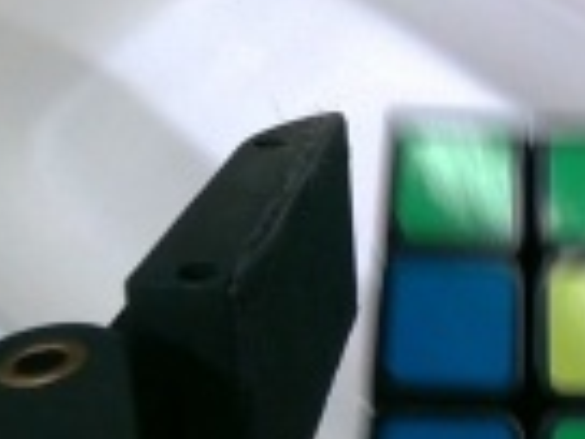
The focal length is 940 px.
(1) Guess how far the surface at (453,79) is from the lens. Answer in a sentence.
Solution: The surface at (453,79) is at a depth of 0.286 m.
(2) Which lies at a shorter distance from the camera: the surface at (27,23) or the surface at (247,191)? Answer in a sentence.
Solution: Between the surface at (27,23) and the surface at (247,191), the lens is nearest to the surface at (247,191).
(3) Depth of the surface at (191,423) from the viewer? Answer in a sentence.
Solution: The z-distance from the camera to the surface at (191,423) is 0.079 m.
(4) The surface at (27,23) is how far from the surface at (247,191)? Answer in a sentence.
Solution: The surface at (247,191) and the surface at (27,23) are 0.228 m apart.
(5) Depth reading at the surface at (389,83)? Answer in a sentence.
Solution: Relative to the camera, the surface at (389,83) sits at a depth of 0.292 m.
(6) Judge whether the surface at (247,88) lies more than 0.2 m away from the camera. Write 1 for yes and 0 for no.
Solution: 1
